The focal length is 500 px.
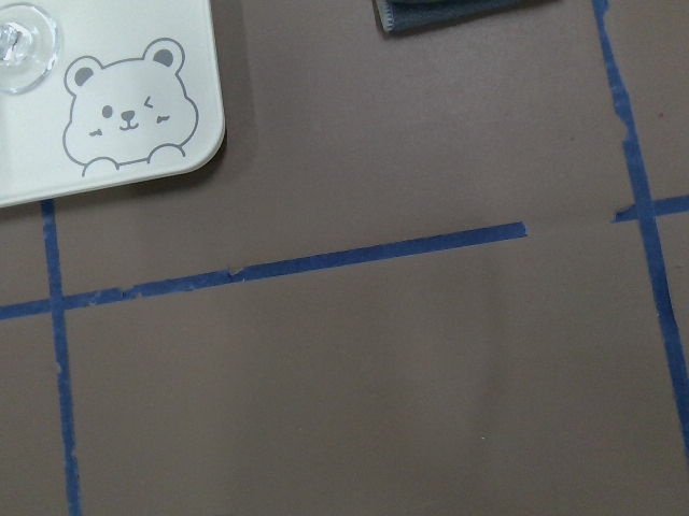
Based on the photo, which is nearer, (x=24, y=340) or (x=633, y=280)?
(x=633, y=280)

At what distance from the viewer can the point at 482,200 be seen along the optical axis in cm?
32.0

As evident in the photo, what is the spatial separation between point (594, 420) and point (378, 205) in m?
0.19

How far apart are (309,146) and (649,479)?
0.967 ft

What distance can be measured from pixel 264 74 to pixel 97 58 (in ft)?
0.42

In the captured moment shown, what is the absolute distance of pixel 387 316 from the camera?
1.055ft

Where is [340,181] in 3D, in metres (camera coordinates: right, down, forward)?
(-0.003, -0.050, 0.333)

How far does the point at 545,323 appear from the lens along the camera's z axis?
1.012 feet

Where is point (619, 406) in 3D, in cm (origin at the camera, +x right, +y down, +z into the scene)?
(16.5, 9.1, 29.9)

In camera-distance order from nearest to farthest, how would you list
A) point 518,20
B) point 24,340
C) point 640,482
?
point 640,482 < point 518,20 < point 24,340

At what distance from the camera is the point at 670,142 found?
0.31 meters

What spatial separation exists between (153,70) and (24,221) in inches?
5.70

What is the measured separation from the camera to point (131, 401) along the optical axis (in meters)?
0.34

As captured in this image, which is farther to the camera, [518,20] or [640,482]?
[518,20]

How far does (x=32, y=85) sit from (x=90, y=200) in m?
0.10

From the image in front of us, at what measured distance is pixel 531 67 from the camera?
323 millimetres

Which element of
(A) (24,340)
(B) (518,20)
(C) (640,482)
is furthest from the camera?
(A) (24,340)

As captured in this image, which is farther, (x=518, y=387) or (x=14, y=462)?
(x=14, y=462)

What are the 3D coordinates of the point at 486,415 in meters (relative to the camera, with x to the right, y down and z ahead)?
(0.087, 0.099, 0.308)

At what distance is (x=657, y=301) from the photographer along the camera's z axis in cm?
30.1

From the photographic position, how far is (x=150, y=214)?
348mm

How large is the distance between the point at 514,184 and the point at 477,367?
0.388 feet

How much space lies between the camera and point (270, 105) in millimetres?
344
